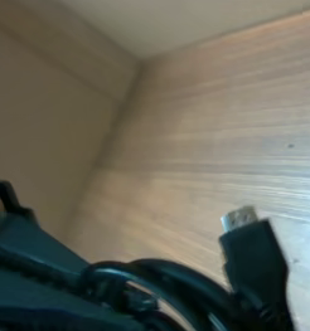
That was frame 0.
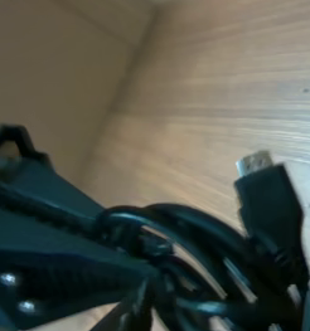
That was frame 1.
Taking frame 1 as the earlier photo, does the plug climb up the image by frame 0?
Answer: No
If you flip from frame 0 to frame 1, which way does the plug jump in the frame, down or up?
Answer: Up
